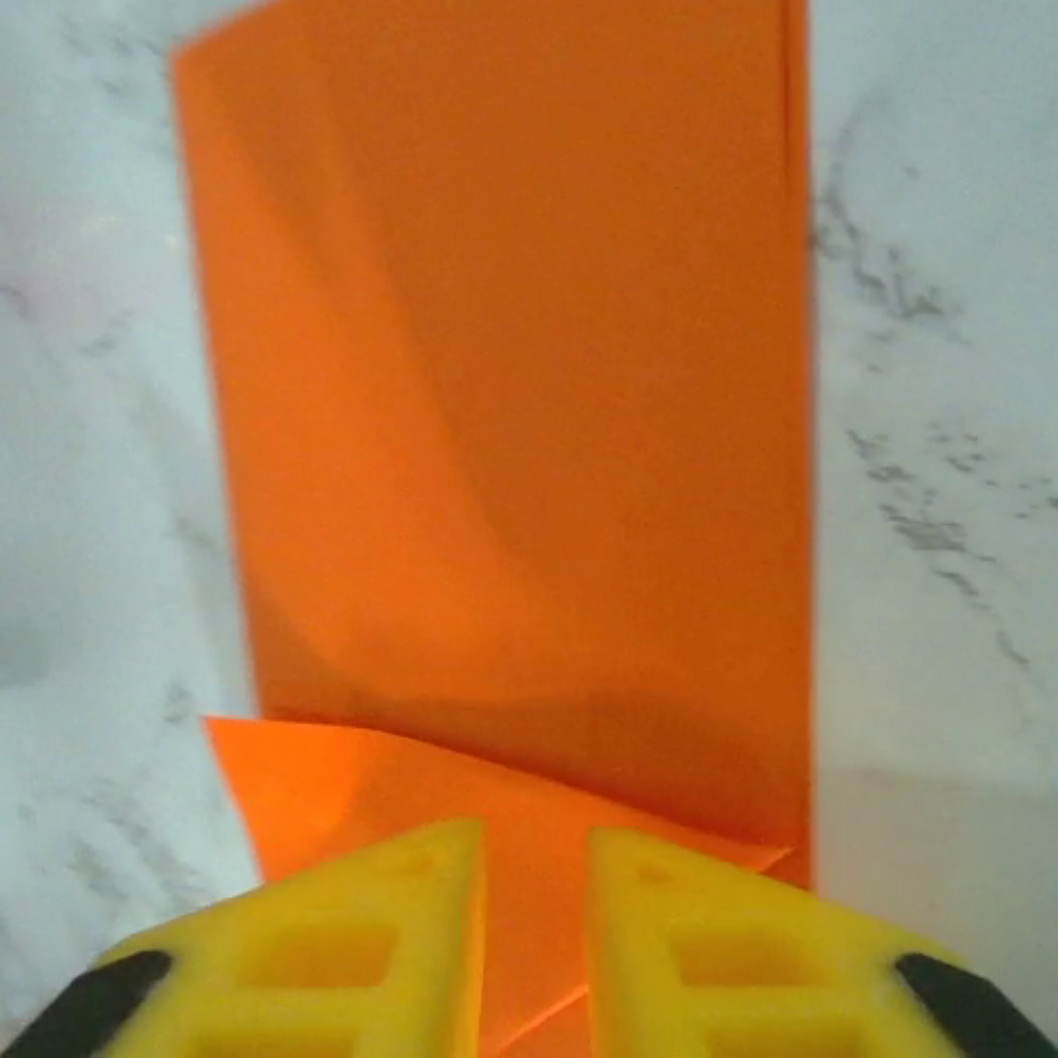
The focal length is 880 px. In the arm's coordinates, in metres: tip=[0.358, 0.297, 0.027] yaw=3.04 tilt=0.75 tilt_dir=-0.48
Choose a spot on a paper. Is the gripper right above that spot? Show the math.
Paper: pixel (508, 435)
Spot straight below the gripper: (612, 821)
Error right in the image ≈ -0.014 m
Error up in the image ≈ 0.044 m
Image right, in the arm's axes = (cos(yaw), sin(yaw)) = (cos(3.04), sin(3.04)) = (-0.995, 0.101)
Image up, in the arm's axes = (-sin(yaw), cos(yaw)) = (-0.101, -0.995)
Move = error right * image right + error up * image up = -0.014 * (-0.995, 0.101) + 0.044 * (-0.101, -0.995) = (0.009, -0.045) m
Goal = tip + move = (0.358, 0.297) + (0.009, -0.045) = (0.367, 0.252) m
Distance to move = sqrt(0.009^2 + (-0.045)^2) = 0.046 m
Lined up (within 0.02 m)? 0.046 >= 0.02, so no
